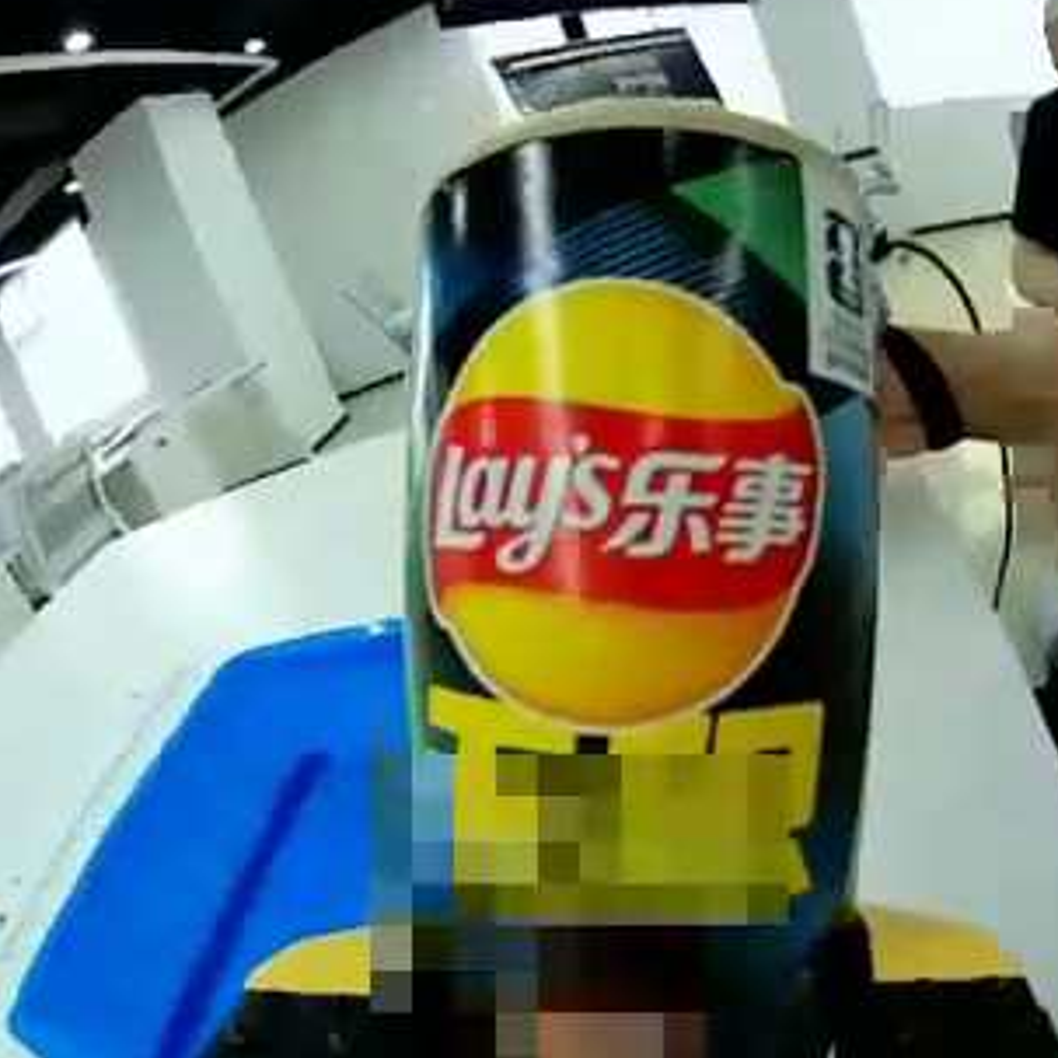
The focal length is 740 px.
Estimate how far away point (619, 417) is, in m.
0.070
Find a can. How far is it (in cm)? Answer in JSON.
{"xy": [644, 473], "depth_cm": 7.1}
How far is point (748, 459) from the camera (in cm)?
7.2
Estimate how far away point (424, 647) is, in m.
0.080
